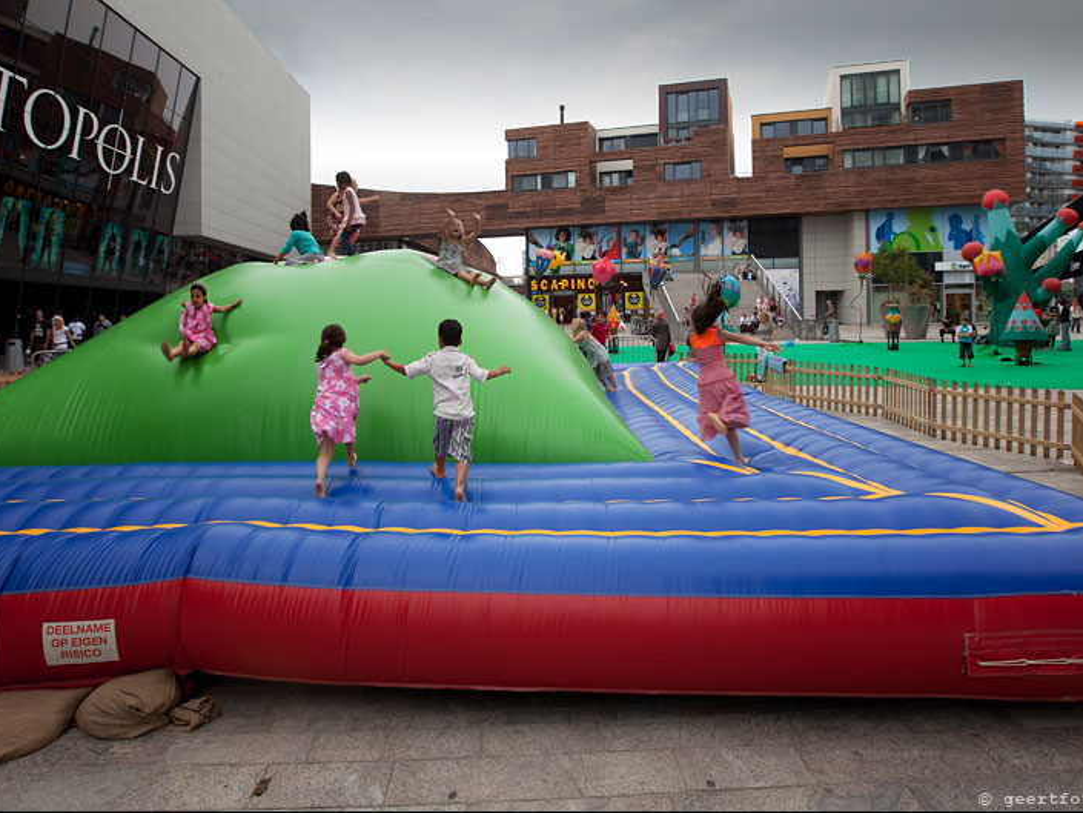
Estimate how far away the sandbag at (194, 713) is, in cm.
271.3
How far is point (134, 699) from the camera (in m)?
2.631
